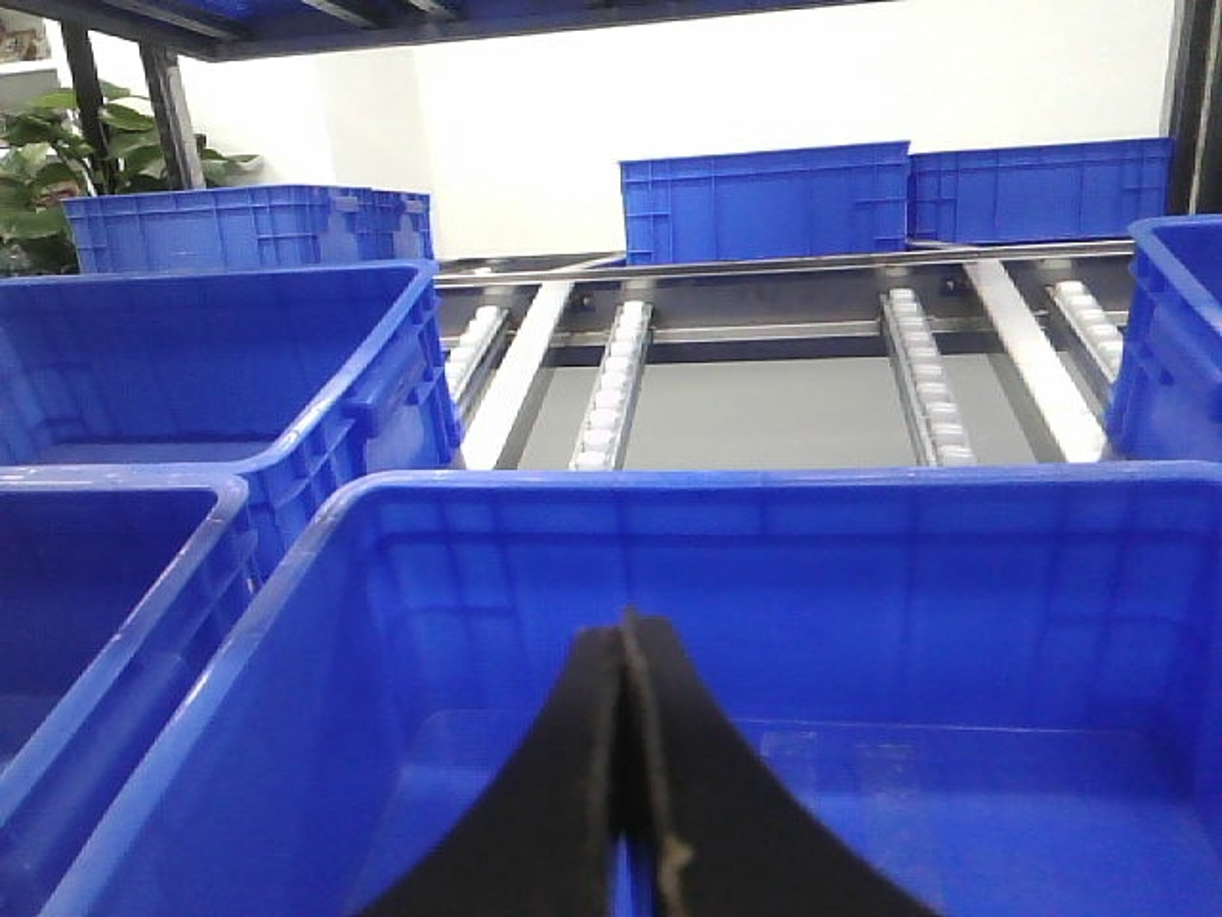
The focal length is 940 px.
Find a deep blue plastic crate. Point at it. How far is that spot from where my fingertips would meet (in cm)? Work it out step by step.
Where the fingertips would meet: at (629, 694), depth ≈ 11.7 cm
Deep blue plastic crate: at (833, 199), depth ≈ 143.3 cm
Forward = object depth - fingertip depth = 143.3 - 11.7 = 131.6 cm
Right of the fingertips ≈ 34.4 cm
Down from the fingertips ≈ -39.2 cm
Distance = √(forward² + right² + down²) = √(131.6² + 34.4² + (-39.2)²) = 141.6 cm
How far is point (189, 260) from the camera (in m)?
1.59
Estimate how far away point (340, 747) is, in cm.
45.1
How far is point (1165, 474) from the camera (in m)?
0.42
